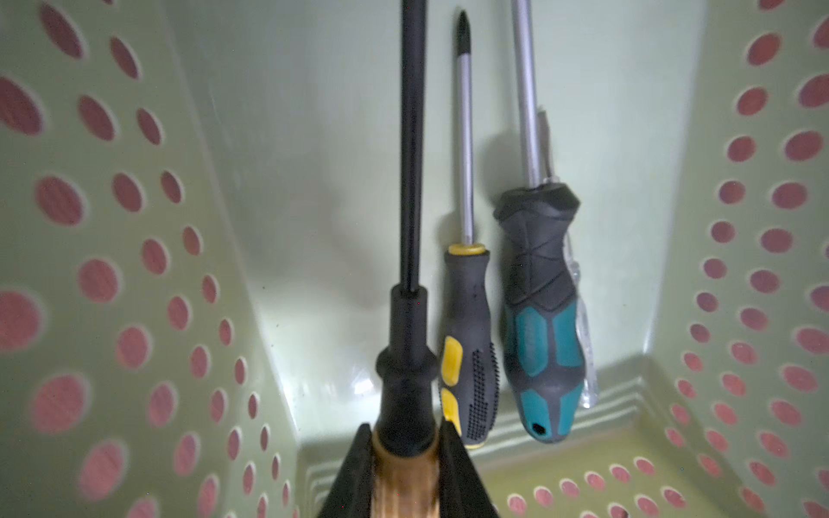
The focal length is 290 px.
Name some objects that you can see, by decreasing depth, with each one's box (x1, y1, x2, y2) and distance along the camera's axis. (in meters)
- clear handle screwdriver: [536, 109, 599, 409], 0.149 m
- yellow black screwdriver: [440, 11, 499, 447], 0.125 m
- teal black screwdriver: [495, 0, 585, 443], 0.119 m

